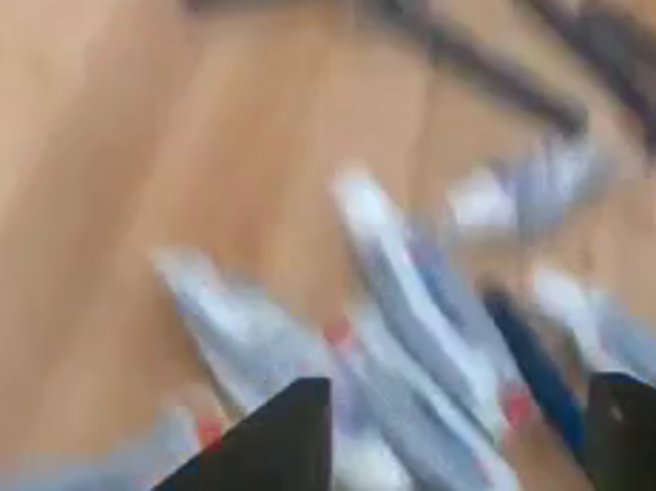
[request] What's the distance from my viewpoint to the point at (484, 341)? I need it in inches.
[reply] 12.3 in
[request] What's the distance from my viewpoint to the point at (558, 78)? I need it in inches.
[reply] 17.1 in
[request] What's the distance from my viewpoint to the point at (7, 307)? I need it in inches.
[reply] 11.0 in
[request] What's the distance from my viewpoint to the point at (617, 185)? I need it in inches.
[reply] 15.8 in
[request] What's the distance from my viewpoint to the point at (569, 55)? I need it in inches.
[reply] 17.6 in
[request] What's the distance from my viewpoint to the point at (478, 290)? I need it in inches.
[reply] 13.3 in
